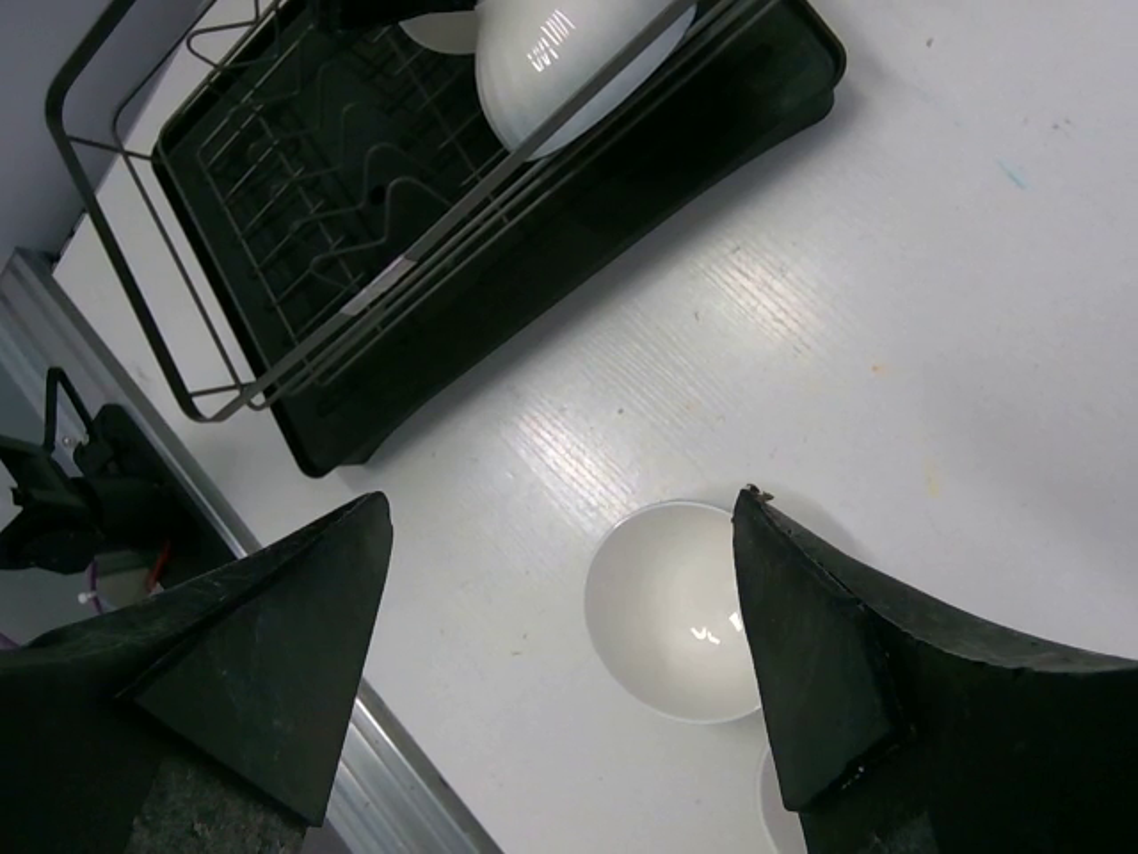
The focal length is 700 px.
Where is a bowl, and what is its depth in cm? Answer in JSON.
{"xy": [662, 595], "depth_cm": 43.5}
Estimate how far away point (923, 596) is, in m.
0.090
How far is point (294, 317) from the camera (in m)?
0.474
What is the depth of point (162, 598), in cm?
9.0
